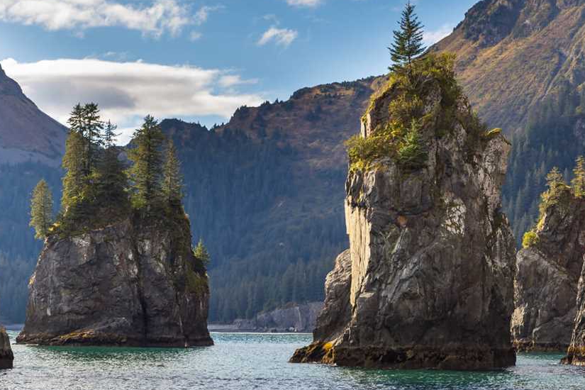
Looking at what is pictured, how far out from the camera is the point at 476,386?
6424 cm

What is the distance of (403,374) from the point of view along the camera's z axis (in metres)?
73.7

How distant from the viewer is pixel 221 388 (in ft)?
210

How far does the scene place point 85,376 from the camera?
71986 mm

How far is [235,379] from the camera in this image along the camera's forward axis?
2900 inches

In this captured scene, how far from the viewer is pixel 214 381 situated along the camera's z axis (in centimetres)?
7009

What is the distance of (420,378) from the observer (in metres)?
70.2

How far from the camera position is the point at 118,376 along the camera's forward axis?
239 feet
